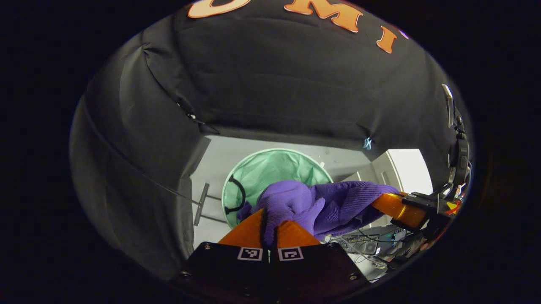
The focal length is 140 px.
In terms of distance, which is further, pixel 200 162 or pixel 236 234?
pixel 200 162

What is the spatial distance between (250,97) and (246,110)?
0.123m

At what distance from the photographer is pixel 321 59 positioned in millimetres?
503

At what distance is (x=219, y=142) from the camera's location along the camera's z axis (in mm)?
1032

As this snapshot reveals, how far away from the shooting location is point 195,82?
2.017ft

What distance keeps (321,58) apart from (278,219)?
0.792 meters

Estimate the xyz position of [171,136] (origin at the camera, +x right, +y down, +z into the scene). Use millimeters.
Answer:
(-632, -131, 697)

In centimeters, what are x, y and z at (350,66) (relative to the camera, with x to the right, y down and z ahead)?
(43.9, -53.6, 48.1)

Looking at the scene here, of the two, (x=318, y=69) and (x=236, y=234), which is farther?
(x=318, y=69)

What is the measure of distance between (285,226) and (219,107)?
91.0 centimetres

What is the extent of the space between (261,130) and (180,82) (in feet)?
2.425

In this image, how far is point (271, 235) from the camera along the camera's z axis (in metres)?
0.100

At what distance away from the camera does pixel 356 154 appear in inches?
45.64

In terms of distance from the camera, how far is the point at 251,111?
2.845 feet

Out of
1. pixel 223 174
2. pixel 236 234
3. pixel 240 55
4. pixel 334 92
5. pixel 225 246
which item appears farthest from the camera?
pixel 223 174

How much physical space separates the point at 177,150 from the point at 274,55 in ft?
2.911

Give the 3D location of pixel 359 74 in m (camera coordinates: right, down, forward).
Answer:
(0.501, -0.506, 0.501)

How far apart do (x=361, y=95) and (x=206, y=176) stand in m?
1.198

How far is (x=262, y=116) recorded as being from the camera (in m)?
0.917

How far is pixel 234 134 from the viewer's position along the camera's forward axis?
1049 mm

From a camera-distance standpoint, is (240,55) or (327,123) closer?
(240,55)

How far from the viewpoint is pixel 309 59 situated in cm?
52.7

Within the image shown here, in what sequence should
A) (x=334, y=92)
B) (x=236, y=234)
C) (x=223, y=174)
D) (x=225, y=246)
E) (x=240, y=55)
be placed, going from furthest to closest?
(x=223, y=174) → (x=334, y=92) → (x=240, y=55) → (x=236, y=234) → (x=225, y=246)
